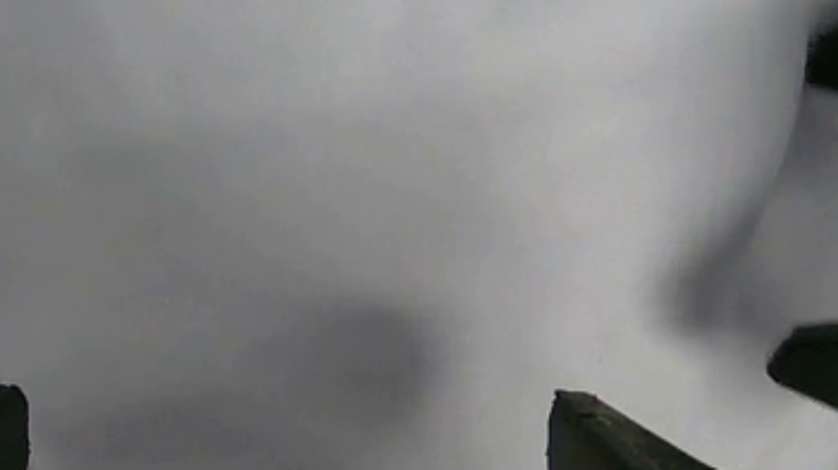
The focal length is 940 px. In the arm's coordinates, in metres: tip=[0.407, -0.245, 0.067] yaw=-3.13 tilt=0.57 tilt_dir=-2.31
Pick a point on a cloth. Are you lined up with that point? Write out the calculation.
Cloth: pixel (359, 110)
Going straight down, the gripper lands at: (193, 284)
Offset right in the image ≈ 0.035 m
Offset up in the image ≈ 0.033 m
Image right, in the arm's axes = (cos(yaw), sin(yaw)) = (cos(-3.13), sin(-3.13)) = (-1.000, -0.012)
Image up, in the arm's axes = (-sin(yaw), cos(yaw)) = (0.012, -1.000)
Move = offset right × image right + offset up × image up = 0.035 × (-1.000, -0.012) + 0.033 × (0.012, -1.000) = (-0.035, -0.033) m
New position = tip + move = (0.407, -0.245) + (-0.035, -0.033) = (0.372, -0.278) m
Distance to move = √((-0.035)² + (-0.033)²) = 0.048 m
Lined up (within 0.02 m)? 0.048 ≥ 0.02, so no
